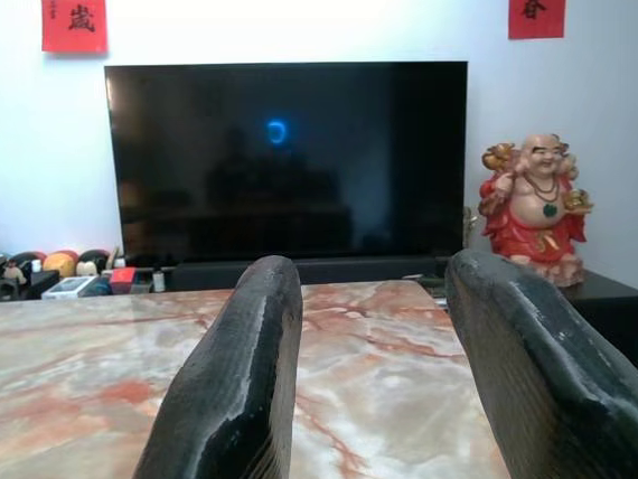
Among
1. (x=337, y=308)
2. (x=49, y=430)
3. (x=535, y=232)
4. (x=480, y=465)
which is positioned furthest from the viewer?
(x=535, y=232)

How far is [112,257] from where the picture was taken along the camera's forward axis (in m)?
1.535

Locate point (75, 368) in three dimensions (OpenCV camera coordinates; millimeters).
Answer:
(-308, 164, 568)

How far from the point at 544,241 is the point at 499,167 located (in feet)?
0.901

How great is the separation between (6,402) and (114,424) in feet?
0.499

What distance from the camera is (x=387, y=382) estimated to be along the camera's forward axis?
507mm

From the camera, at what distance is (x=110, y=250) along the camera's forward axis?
1.597 meters

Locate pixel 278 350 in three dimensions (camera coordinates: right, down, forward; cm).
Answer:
(-0.6, 1.7, 6.7)

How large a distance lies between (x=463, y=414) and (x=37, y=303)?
2.576 ft

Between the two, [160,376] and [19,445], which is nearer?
[19,445]

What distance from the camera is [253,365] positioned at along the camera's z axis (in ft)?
0.203

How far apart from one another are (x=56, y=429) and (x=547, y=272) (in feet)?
4.431

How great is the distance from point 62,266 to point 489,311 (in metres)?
1.671

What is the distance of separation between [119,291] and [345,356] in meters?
0.964

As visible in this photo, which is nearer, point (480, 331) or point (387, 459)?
point (480, 331)

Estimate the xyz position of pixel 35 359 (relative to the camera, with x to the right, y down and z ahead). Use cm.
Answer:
(-37.9, 16.0, 59.9)

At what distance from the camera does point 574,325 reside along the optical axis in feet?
0.213

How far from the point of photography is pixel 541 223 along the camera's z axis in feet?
4.578

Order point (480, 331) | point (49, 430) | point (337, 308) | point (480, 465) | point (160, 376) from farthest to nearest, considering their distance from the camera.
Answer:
1. point (337, 308)
2. point (160, 376)
3. point (49, 430)
4. point (480, 465)
5. point (480, 331)

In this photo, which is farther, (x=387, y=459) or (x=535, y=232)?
(x=535, y=232)

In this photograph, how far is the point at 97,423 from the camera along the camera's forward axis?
44.8 cm

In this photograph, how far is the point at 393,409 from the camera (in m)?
0.456

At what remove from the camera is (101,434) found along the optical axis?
43.1cm
